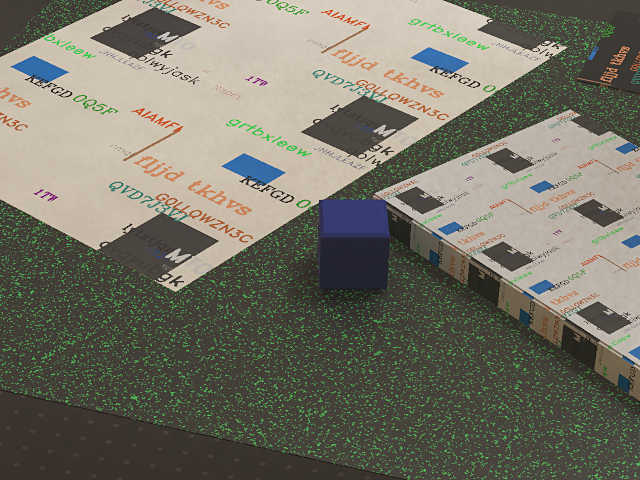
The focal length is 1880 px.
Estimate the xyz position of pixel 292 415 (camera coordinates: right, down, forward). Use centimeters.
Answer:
(-1.1, 6.8, 72.5)

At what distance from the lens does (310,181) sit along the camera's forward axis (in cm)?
86.7

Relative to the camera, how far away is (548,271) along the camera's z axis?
784 millimetres

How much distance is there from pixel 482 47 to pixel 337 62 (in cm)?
7.8

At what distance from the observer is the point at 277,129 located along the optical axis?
90.6 centimetres

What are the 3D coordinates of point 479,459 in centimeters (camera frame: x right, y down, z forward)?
(6.0, 8.2, 70.6)

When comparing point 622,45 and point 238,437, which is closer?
point 238,437

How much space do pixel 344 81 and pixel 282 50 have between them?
45mm

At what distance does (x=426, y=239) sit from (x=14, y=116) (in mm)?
226

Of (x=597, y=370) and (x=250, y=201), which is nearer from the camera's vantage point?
(x=597, y=370)

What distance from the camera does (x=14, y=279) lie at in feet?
2.613

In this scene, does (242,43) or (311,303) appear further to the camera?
(242,43)

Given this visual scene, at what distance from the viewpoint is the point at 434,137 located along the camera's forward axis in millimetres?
903

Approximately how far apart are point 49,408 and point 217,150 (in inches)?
40.05

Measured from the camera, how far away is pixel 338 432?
717 mm

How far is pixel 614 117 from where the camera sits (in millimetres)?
923

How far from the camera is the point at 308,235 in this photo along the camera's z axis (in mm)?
830
